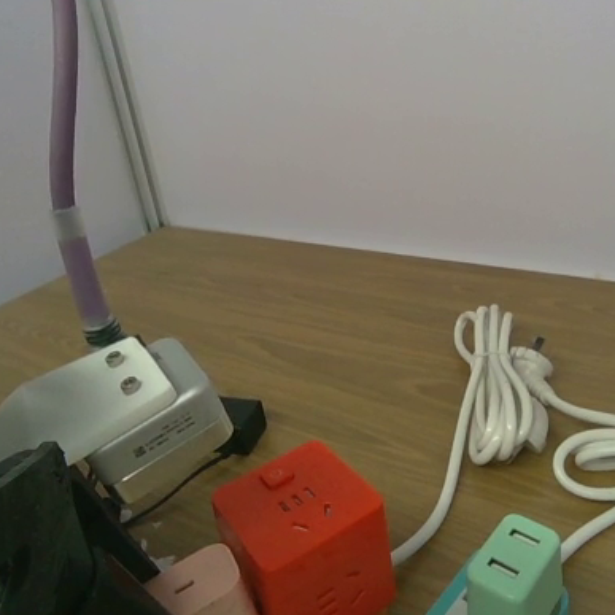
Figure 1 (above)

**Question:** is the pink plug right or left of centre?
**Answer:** left

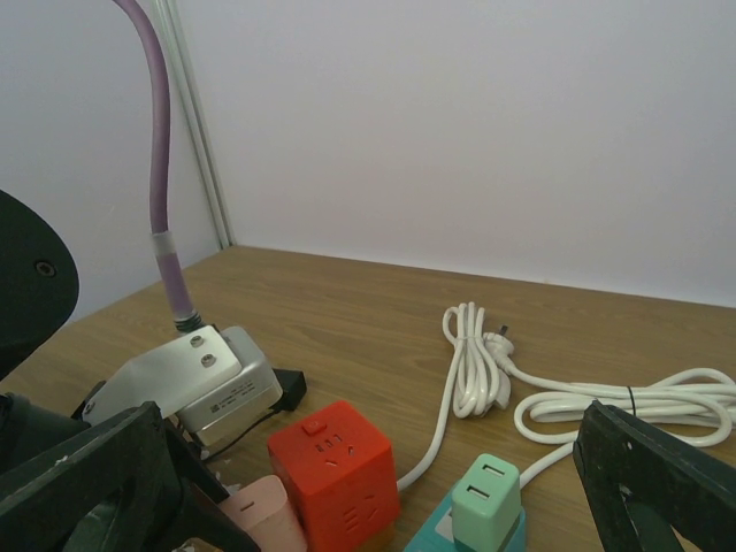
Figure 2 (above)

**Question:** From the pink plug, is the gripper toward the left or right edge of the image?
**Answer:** right

